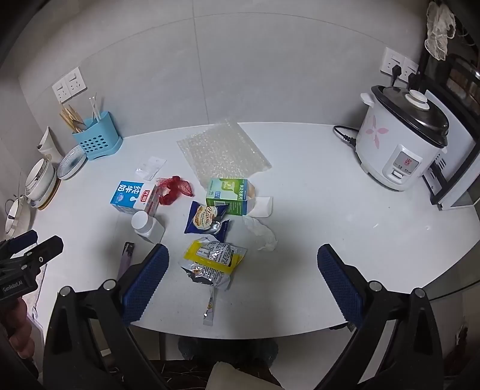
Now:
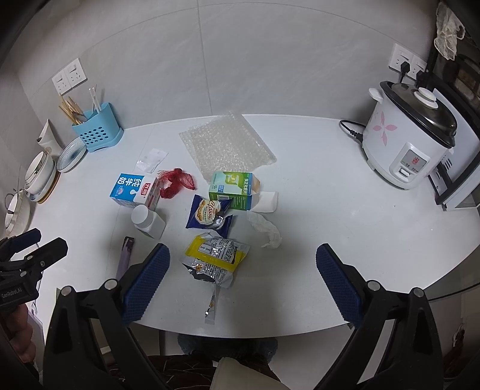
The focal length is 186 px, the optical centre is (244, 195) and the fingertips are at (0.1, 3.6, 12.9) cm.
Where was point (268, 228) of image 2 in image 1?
[263, 232]
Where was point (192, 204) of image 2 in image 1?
[190, 210]
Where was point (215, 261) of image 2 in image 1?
[213, 264]
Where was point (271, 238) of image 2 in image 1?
[266, 241]
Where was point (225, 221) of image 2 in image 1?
[222, 226]
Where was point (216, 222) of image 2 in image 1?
[213, 227]
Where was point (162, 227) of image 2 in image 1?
[161, 233]
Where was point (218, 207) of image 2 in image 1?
[215, 212]
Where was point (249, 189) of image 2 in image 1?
[244, 194]
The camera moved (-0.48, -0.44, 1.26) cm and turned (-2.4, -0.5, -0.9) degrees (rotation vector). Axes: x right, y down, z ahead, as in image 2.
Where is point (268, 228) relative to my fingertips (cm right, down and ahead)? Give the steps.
In image 1: (263, 232)
Lens distortion: small
Corrected for the turn = (263, 232) rotated by (2.4, 0.5, 0.9) degrees = (264, 224)
Disparity in x = 264 − 268 = -4 px, too small to triangulate
Estimated depth ≈ 32.8 cm
Right of the camera = (x − centre x) × depth ÷ focal length = (268 − 244) × 32.8 ÷ 186 = 4.2 cm
Down from the camera = (y − centre y) × depth ÷ focal length = (228 − 195) × 32.8 ÷ 186 = 5.8 cm
From the fingertips = (right, down, depth) − fingertips = (4.2, 5.8, 32.8) − (0.1, 3.6, 12.9) = (4.1, 2.2, 19.9) cm
Between the fingers? no
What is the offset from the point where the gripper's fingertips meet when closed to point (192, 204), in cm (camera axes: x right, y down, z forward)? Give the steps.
In image 1: (190, 210)
Lens distortion: small
Corrected for the turn = (190, 210) rotated by (2.4, 0.5, 0.9) degrees = (192, 201)
Disparity in y = 201 − 204 = -3 px, too small to triangulate
Estimated depth ≈ 34.7 cm
Right of the camera ≈ -9.9 cm
Down from the camera ≈ 1.7 cm
From the fingertips = (right, down, depth) − fingertips = (-9.9, 1.7, 34.7) − (0.1, 3.6, 12.9) = (-10.0, -1.9, 21.8) cm
Between the fingers? no
